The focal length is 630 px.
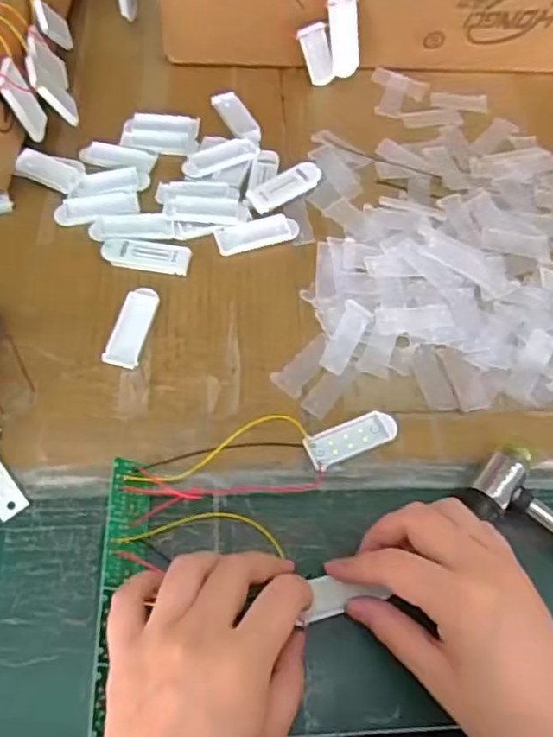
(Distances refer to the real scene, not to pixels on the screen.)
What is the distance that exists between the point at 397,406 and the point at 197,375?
127 mm

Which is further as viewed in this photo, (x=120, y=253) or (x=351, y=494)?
(x=120, y=253)

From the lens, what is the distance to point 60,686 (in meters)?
0.312

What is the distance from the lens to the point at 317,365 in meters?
0.402

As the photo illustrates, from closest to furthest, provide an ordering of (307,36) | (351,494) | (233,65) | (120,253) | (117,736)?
1. (117,736)
2. (351,494)
3. (120,253)
4. (307,36)
5. (233,65)

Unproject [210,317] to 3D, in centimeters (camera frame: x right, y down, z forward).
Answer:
(-4.3, -3.3, 41.6)

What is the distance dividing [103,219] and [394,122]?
252mm

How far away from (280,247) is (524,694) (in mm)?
302

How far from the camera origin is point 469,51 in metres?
0.534

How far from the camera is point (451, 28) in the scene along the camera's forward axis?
51.6cm

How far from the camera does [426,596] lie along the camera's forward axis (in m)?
0.286

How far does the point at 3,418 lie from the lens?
14.51 inches

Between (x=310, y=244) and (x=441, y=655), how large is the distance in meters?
0.274

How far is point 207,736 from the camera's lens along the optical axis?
9.67 inches

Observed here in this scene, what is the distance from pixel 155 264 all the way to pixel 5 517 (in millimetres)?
184

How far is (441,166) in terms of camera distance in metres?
0.493

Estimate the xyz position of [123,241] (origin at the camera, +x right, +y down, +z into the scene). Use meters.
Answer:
(-0.104, -0.086, 0.433)

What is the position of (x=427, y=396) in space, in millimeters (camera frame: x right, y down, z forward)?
(96, 18, 402)

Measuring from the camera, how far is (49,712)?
305 mm

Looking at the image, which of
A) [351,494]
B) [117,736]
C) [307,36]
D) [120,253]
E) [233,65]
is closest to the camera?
[117,736]

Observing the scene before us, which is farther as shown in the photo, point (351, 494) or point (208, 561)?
point (351, 494)

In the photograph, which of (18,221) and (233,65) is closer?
(18,221)

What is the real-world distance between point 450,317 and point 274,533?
7.07 inches
